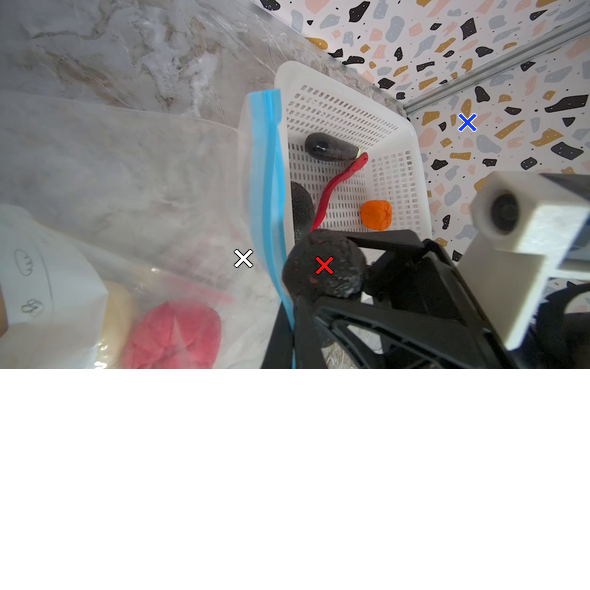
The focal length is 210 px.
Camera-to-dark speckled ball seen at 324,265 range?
126mm
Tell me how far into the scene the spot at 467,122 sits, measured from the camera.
606mm
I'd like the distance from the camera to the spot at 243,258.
279mm
